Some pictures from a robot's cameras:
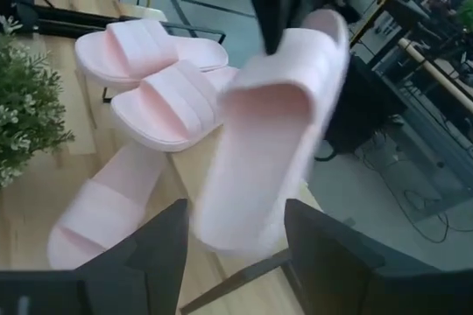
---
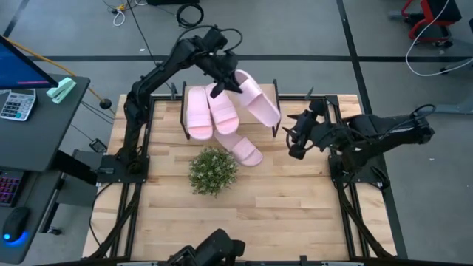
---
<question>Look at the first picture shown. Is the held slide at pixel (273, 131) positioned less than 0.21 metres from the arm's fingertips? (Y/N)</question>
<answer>Y</answer>
